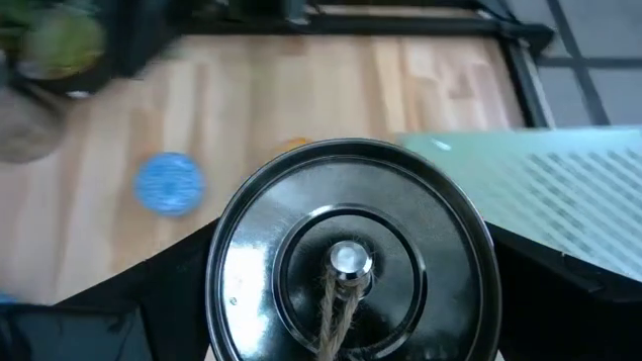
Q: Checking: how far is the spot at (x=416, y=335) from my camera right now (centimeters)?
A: Close to 8.2 centimeters.
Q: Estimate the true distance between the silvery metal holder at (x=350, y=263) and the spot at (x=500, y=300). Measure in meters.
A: 0.039 meters or so.
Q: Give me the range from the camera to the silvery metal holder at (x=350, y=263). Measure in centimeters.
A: Roughly 8.1 centimeters.
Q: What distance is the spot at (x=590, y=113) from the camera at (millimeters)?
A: The camera is 1494 millimeters from the spot at (x=590, y=113).
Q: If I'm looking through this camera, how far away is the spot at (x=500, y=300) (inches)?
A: 3.2 inches.
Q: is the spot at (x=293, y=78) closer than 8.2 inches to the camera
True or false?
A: False.
